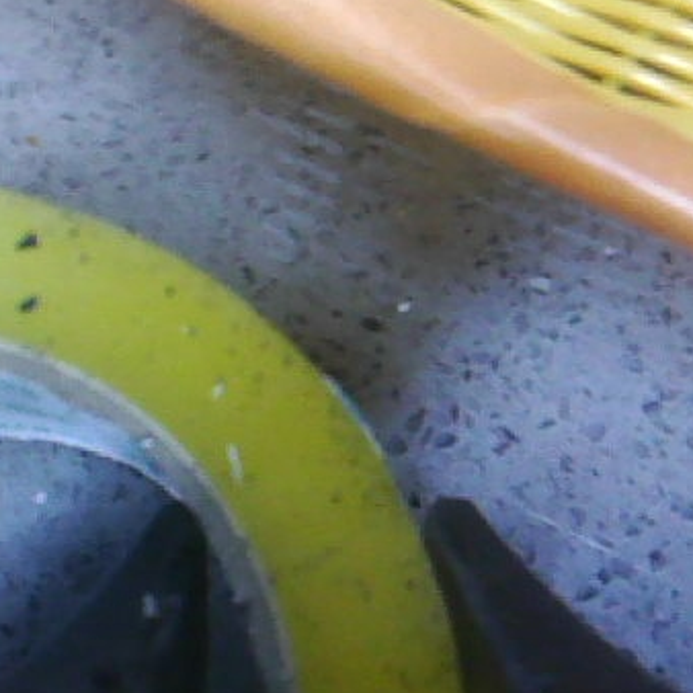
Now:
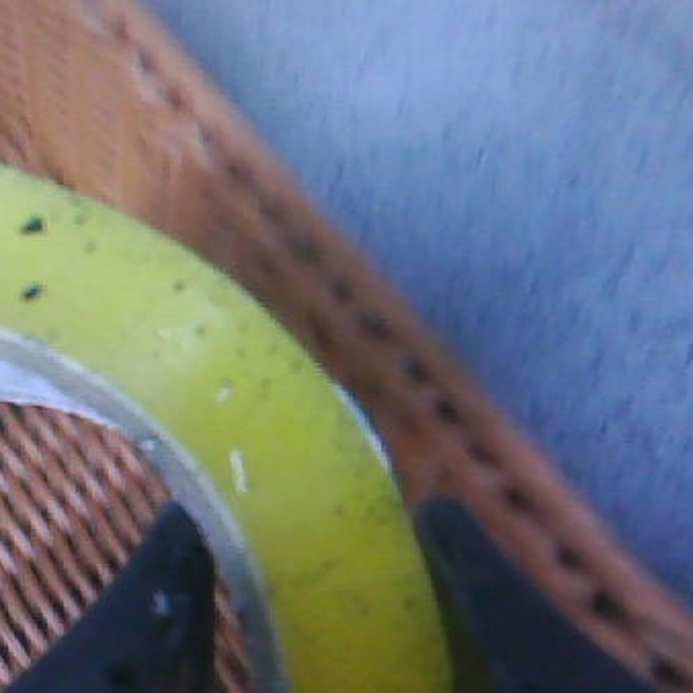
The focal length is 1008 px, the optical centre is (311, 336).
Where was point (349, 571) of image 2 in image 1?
moved
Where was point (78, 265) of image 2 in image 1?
moved
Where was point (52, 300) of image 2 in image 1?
moved
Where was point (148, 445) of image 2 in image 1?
moved
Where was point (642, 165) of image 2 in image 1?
out of view
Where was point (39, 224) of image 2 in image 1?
moved
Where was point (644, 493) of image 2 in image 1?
out of view
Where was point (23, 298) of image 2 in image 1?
moved
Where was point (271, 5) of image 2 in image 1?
out of view
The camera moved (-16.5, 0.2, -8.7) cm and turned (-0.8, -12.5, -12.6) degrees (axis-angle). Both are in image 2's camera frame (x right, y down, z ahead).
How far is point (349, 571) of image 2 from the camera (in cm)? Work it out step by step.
Match in image 1: it moved, so can't triangulate
Estimated depth ≈ 8.7 cm
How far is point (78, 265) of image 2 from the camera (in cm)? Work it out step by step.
Match in image 1: it moved, so can't triangulate
Estimated depth ≈ 8.8 cm
